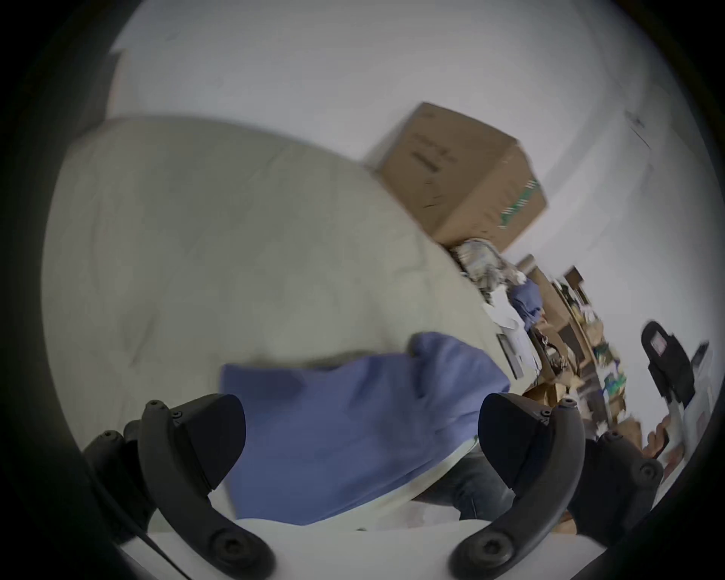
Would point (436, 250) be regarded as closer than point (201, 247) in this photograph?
No

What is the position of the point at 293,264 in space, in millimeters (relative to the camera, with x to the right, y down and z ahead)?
(-107, -40, 316)

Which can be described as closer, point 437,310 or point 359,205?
point 437,310

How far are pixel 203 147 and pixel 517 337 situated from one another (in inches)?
45.42

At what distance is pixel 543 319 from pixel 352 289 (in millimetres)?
1159

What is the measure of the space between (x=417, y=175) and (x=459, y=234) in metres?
0.322

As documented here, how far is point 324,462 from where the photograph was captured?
163 mm

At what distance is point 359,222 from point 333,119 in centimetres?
68.7

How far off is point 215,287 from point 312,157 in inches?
28.53

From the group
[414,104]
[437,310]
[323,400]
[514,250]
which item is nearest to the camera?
[323,400]

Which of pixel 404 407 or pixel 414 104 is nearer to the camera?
pixel 404 407

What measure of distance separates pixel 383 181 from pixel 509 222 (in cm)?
64.8

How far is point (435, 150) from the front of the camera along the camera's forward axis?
0.736 metres

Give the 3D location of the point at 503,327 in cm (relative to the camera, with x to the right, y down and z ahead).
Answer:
(48.3, 12.8, 62.7)

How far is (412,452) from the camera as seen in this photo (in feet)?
0.665

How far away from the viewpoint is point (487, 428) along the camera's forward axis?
0.228 feet

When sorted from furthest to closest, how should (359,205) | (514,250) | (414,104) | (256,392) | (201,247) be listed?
(514,250) → (414,104) → (359,205) → (201,247) → (256,392)

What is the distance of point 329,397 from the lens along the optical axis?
7.99 inches

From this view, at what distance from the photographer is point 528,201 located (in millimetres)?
696

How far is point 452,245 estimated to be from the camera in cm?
80.2

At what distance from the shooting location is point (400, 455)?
0.196 meters

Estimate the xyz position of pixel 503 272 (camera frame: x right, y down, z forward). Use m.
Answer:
(0.614, -0.079, 0.805)

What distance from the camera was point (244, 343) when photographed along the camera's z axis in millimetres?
203
